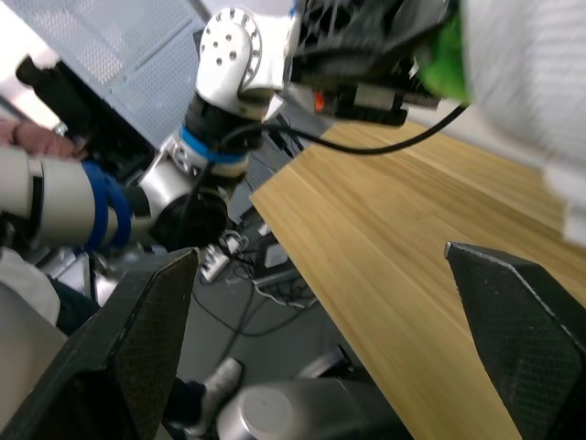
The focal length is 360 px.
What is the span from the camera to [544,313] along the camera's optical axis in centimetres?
6.4

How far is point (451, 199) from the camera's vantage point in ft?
1.450

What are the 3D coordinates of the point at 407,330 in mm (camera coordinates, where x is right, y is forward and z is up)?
(117, 363, -116)

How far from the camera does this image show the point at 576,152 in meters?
0.104

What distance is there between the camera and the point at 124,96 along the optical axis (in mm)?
1305

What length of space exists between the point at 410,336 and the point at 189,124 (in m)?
0.291

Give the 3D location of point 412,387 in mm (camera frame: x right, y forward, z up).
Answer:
(110, 327, -157)

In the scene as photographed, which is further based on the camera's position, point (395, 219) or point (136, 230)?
point (395, 219)

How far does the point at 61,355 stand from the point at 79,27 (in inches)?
55.42

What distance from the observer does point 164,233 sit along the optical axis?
31.3 centimetres

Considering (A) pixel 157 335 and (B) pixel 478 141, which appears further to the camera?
(B) pixel 478 141

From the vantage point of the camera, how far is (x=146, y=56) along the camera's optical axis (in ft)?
4.092

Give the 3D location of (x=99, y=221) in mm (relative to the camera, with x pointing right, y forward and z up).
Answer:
(-150, 273, -3)

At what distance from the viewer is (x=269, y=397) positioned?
41.7 cm

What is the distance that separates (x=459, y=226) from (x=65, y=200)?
1.279 ft

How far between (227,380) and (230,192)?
101.9 centimetres

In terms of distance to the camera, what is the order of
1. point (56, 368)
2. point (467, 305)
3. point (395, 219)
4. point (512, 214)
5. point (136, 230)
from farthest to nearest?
point (395, 219), point (512, 214), point (136, 230), point (467, 305), point (56, 368)

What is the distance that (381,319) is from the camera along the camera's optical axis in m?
0.387

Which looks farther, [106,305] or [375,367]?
[375,367]

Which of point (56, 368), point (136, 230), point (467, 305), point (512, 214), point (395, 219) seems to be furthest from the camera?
point (395, 219)

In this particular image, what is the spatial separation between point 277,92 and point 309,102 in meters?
0.067

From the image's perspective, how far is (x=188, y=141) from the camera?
0.298 meters

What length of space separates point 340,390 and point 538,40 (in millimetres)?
475
